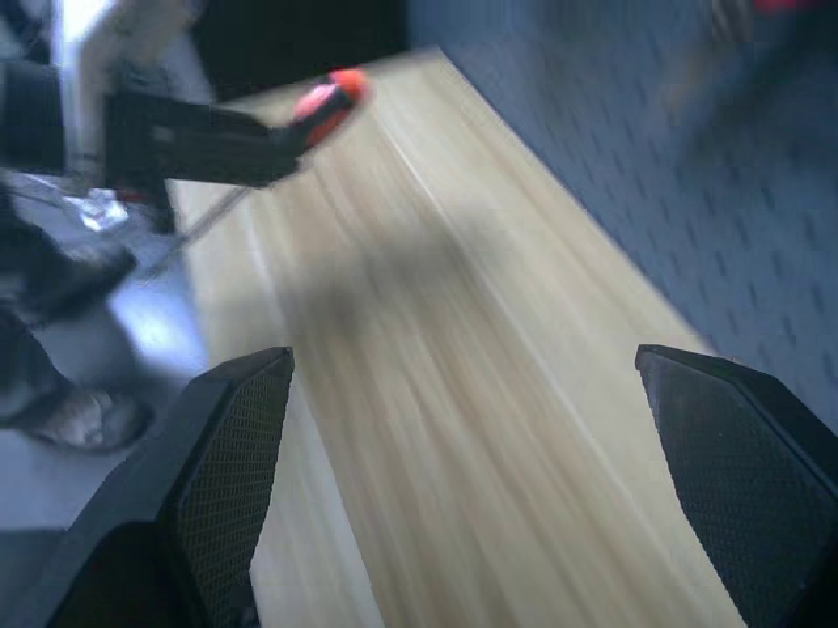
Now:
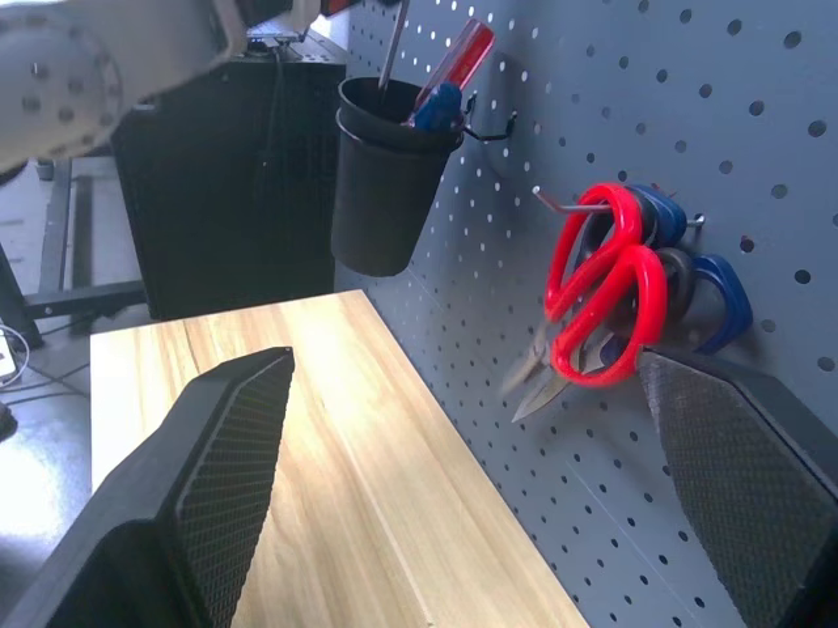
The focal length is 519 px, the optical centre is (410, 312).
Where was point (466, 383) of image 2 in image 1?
[579, 135]
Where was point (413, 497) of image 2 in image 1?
[522, 261]
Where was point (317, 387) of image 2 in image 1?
[408, 162]
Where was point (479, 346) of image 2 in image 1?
[596, 77]
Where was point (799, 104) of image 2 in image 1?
out of view
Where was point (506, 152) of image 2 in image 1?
out of view
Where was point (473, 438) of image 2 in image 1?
[587, 201]
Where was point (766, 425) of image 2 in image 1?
on the gripper
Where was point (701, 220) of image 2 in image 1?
out of view
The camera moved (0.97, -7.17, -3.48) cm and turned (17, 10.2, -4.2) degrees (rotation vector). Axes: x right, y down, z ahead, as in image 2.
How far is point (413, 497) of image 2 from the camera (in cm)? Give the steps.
Match in image 1: (522, 261)
Lens distortion: small
Corrected for the turn = (522, 261) rotated by (-17, -10.2, 4.2) degrees = (426, 421)
Disparity in y = 421 - 497 = -76 px
Pixels from centre = 421 - 312 = 109 px
Depth = (focal length * move down - pixels from centre * move ahead) / disparity = (519 * (-7.17) - 109 * (-3.48)) / (-76) = (-3721.23 - (-379.32)) / (-76) = -3341.91 / (-76) = 44.0 cm
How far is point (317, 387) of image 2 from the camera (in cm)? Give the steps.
Match in image 1: (408, 162)
Lens distortion: small
Corrected for the turn = (408, 162) rotated by (-17, -10.2, 4.2) degrees = (321, 316)
Disparity in y = 316 - 387 = -71 px
Pixels from centre = 316 - 312 = 4 px
Depth = (focal length * move down - pixels from centre * move ahead) / disparity = (519 * (-7.17) - 4 * (-3.48)) / (-71) = (-3721.23 - (-13.92)) / (-71) = -3707.31 / (-71) = 52.2 cm
